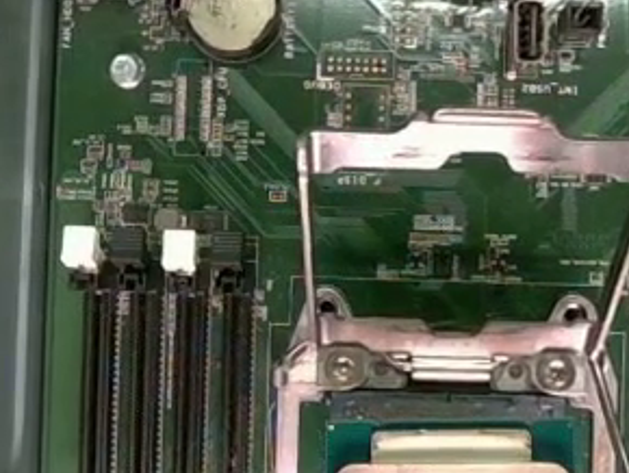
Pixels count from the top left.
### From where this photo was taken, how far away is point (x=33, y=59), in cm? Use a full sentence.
The depth of point (x=33, y=59) is 19.5cm.

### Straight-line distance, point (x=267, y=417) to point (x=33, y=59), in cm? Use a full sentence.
The estimated distance from point (x=33, y=59) to point (x=267, y=417) is 9.4cm.

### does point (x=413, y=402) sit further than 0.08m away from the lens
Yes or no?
Yes

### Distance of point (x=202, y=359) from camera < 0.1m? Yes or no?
No

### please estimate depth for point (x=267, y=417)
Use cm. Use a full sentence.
In this image, the depth of point (x=267, y=417) is roughly 19.3cm.

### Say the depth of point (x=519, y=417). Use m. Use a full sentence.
Seen from the camera, point (x=519, y=417) lies at a depth of 0.155m.

